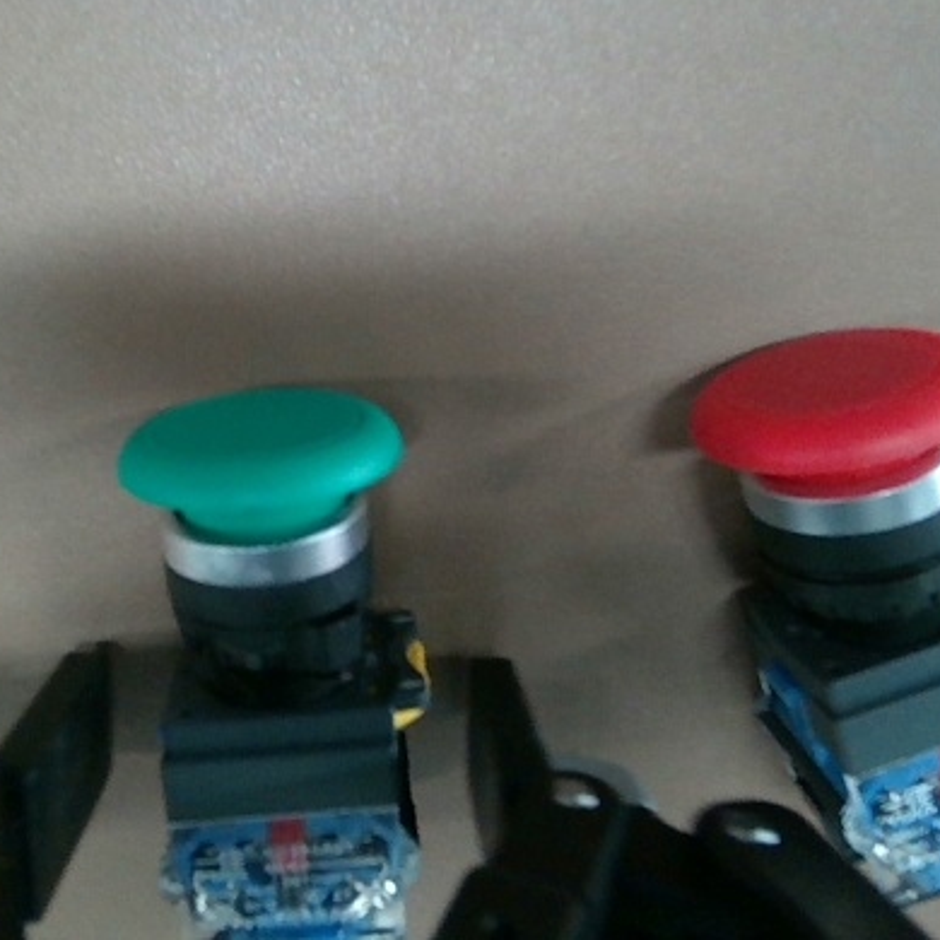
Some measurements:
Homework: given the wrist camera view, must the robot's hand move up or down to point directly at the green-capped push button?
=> up
